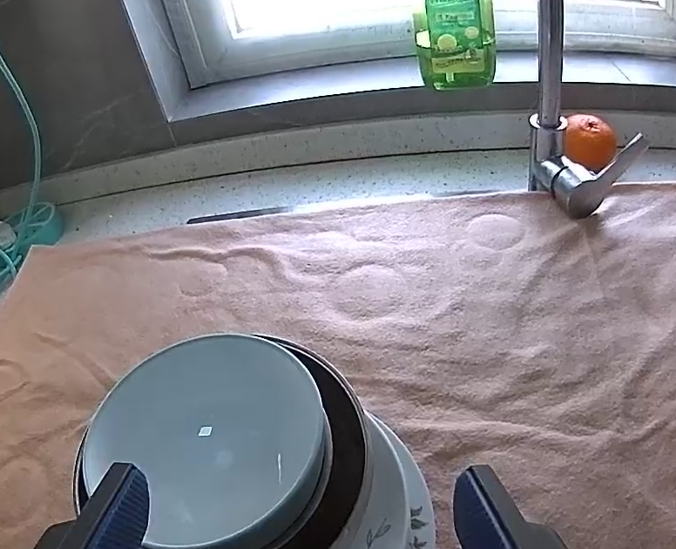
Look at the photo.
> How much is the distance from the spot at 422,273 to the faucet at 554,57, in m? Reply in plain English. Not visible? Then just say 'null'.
Estimated: 0.226 metres.
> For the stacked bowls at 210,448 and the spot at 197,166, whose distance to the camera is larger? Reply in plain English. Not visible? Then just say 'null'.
My answer is the spot at 197,166.
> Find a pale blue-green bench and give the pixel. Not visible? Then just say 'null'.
null
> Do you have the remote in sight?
no
